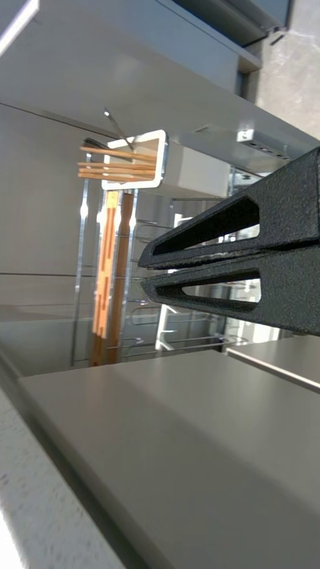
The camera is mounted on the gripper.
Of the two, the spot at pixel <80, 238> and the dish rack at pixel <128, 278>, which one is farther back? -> spot at pixel <80, 238>
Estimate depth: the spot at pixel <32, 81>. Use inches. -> 21.9
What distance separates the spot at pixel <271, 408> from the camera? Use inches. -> 16.0
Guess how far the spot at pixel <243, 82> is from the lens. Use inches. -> 42.9
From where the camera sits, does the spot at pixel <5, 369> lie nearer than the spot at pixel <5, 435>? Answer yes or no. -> No.
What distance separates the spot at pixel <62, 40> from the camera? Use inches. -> 16.5
